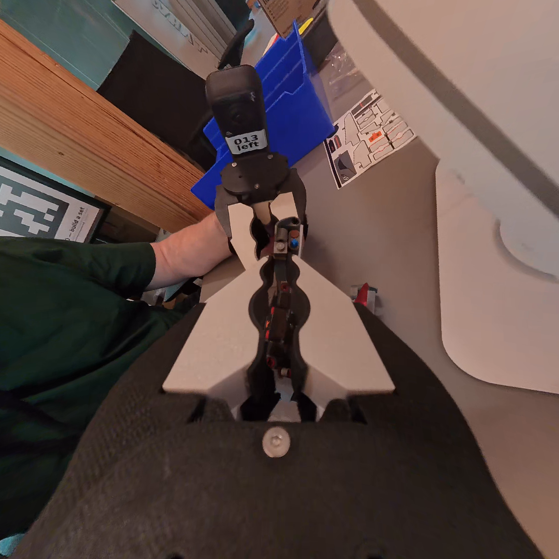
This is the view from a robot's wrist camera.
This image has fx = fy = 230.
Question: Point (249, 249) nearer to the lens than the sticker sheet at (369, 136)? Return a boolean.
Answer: true

